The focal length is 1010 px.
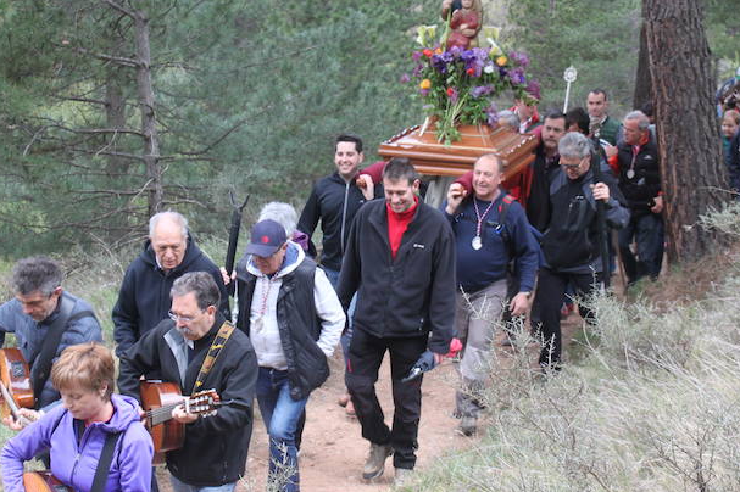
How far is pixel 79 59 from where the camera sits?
13.5 metres

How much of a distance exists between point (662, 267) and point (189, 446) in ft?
24.9

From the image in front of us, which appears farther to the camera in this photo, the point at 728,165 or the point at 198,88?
the point at 198,88

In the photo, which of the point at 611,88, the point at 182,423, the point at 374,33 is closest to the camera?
the point at 182,423

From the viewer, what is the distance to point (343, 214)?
25.9 ft

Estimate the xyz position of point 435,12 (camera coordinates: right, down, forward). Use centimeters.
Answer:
(147, -522, 2256)

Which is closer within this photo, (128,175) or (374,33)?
(128,175)

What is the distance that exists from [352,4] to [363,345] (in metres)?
13.7

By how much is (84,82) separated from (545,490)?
12.2 m

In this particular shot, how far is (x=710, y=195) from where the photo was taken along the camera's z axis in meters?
9.15

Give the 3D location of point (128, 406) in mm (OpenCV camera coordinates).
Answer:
(-985, 654, 4155)

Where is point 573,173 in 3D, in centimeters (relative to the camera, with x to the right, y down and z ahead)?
(153, -55, 760)

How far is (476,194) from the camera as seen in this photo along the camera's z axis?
7.15m

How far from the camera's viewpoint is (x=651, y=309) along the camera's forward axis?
7.62 metres

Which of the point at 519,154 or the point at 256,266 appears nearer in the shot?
the point at 256,266

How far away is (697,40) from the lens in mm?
9024

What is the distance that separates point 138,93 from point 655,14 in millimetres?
7869

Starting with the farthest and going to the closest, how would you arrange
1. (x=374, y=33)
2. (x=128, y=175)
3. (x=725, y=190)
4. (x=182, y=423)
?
(x=374, y=33) → (x=128, y=175) → (x=725, y=190) → (x=182, y=423)

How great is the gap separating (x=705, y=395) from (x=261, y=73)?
11591 mm

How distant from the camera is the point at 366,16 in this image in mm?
17985

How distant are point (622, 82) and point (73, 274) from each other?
1885 cm

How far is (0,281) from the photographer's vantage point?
22708 mm

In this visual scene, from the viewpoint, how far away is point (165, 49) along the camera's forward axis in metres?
14.6
